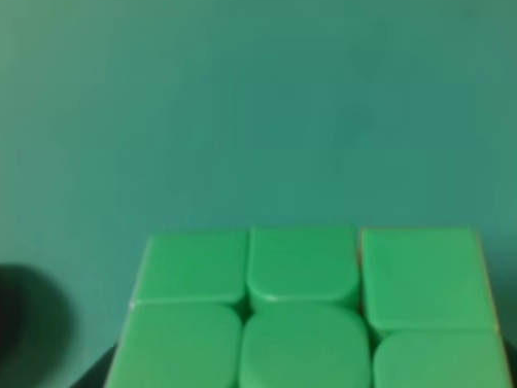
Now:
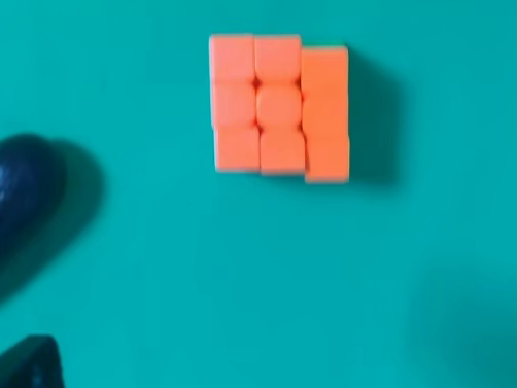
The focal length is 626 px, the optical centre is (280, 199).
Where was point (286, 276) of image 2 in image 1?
out of view
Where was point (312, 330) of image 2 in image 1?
out of view
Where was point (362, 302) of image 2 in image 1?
out of view
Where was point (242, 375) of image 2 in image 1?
out of view
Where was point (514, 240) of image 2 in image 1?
out of view
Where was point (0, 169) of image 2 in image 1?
out of view
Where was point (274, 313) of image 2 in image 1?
out of view
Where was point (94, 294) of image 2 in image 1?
out of view
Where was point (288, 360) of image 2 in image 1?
out of view
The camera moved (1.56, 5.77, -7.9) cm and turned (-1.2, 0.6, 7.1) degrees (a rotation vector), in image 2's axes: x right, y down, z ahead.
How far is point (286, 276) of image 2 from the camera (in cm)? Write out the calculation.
Match in image 1: out of view, so can't triangulate
Depth by eye: about 33.9 cm
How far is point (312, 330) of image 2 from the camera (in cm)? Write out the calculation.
Match in image 1: out of view, so can't triangulate
Depth by eye: about 34.6 cm
